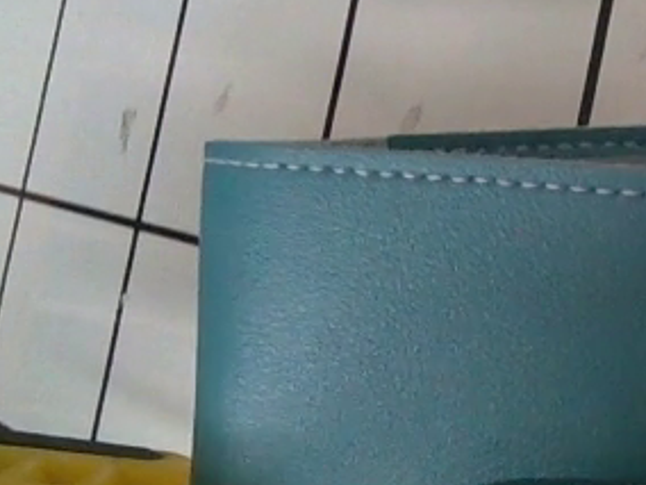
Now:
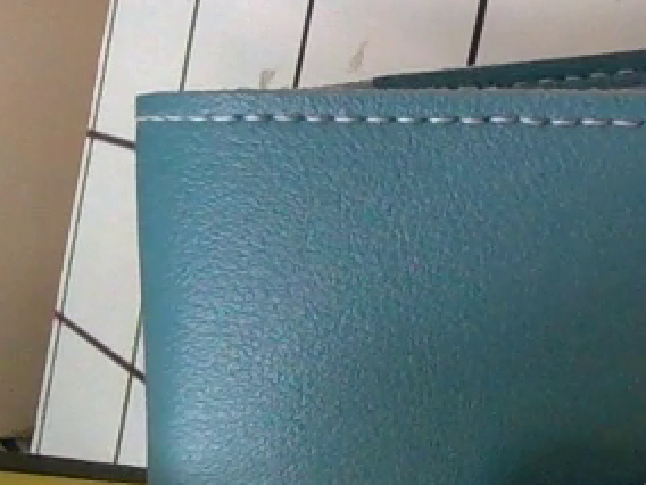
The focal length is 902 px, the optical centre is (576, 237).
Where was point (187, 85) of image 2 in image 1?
[43, 123]
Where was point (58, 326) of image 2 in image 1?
out of view
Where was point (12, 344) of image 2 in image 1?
out of view
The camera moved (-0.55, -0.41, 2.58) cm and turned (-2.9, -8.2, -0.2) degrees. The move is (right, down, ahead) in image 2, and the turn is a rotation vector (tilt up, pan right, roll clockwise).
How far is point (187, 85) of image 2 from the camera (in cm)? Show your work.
In image 1: (43, 123)
Lens distortion: too large to triangulate
Estimated depth ~ 40.2 cm
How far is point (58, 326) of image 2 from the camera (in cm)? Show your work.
In image 1: out of view, so can't triangulate
Estimated depth ~ 48.2 cm
